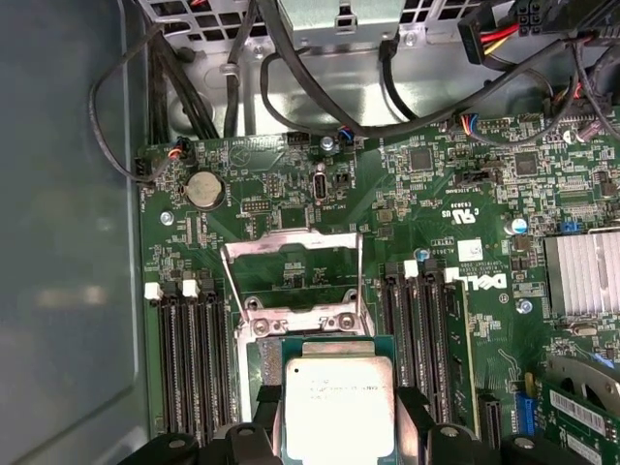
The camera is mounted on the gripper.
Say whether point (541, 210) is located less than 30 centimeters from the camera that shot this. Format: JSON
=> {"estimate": true}
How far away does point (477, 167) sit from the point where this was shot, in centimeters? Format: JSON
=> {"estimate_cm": 21.4}
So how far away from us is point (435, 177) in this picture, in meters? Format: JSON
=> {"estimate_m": 0.216}
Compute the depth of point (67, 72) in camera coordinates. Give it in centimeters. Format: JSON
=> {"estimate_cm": 16.8}
